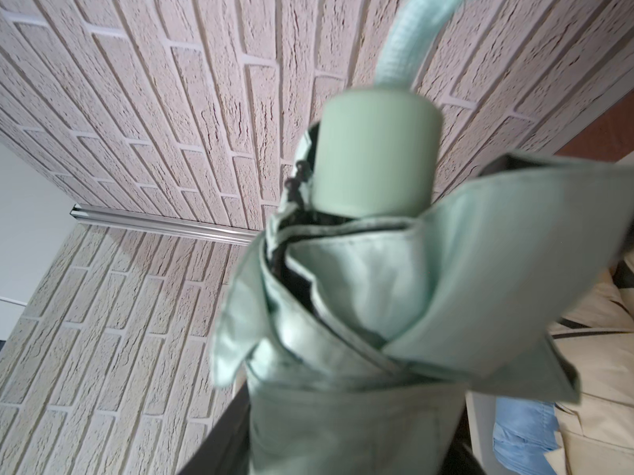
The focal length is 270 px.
From the viewpoint of this photo, pixel <144, 272> is 0.73 m away.
The distance from the camera to pixel <506, 449> is 0.21 m.
The vector from pixel <144, 272> to pixel <519, 50> has a length of 0.87 m.
Looking through the camera, pixel <441, 423> is about 0.06 m away.
The camera is separated from pixel <539, 102> by 0.33 m.
